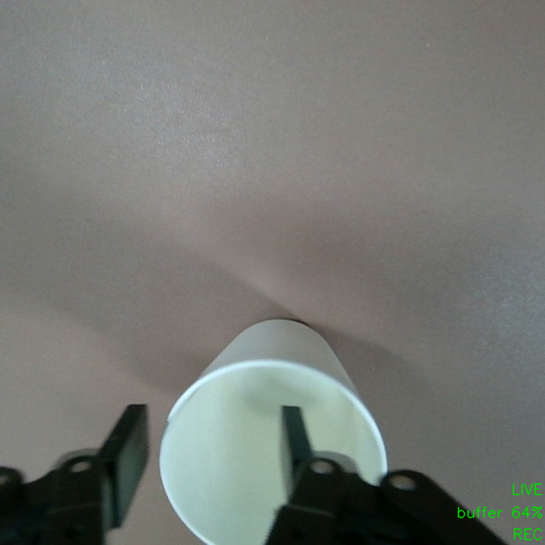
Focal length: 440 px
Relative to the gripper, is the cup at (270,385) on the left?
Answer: No
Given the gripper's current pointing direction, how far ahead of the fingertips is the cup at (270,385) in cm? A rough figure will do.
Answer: 6 cm
